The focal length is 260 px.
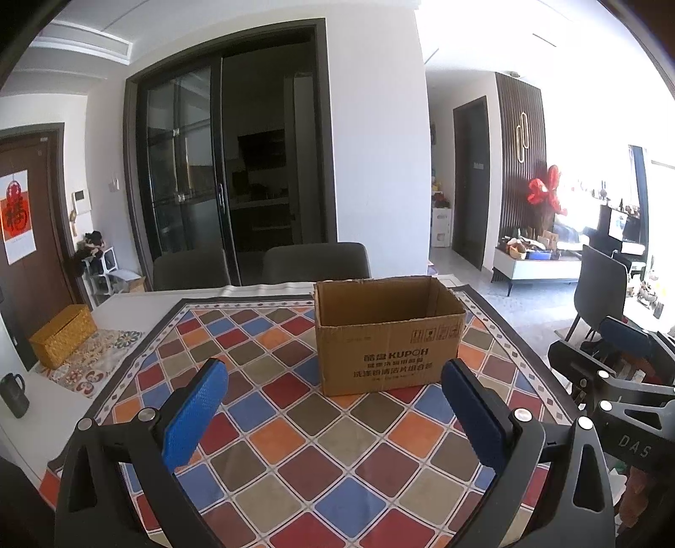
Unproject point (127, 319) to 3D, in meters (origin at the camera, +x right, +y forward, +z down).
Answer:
(-0.701, 0.668, 0.112)

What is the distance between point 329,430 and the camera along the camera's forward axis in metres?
0.350

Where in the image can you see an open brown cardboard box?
[388,333]

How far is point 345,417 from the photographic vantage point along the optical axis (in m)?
0.374

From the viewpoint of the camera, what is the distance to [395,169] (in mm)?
1398

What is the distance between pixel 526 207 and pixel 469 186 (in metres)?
1.000

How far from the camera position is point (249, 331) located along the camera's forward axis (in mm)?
611

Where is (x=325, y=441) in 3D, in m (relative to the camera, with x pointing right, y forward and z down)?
(-0.013, 0.331, 0.227)

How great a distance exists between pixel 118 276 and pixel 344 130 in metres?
1.925

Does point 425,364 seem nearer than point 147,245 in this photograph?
Yes

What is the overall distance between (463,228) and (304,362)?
3.443m

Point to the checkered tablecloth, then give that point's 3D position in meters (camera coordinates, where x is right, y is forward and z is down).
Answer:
(295,443), at (-0.056, 0.330, 0.230)

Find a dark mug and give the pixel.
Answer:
(15, 390)

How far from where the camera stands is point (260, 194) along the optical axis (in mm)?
2877

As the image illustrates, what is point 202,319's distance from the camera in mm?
670

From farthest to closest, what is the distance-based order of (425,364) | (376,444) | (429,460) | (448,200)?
(448,200)
(425,364)
(376,444)
(429,460)

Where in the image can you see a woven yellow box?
[63, 335]

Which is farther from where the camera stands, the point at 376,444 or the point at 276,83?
the point at 276,83

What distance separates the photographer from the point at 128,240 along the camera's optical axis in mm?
1543

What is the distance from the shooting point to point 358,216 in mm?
1516

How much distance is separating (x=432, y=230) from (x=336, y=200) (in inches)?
100.85
